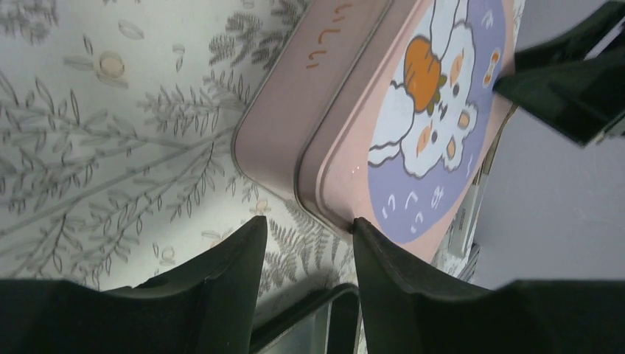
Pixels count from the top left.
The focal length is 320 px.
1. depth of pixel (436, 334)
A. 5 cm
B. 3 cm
A
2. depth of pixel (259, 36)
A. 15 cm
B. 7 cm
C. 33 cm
A
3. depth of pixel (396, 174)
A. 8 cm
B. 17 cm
B
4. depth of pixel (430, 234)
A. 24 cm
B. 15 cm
A
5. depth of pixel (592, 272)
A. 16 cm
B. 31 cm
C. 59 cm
C
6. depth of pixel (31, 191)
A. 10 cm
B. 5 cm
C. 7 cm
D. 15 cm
A
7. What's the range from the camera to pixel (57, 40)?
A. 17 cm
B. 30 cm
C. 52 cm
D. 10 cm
D
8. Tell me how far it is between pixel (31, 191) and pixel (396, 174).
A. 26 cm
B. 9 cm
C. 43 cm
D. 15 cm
D
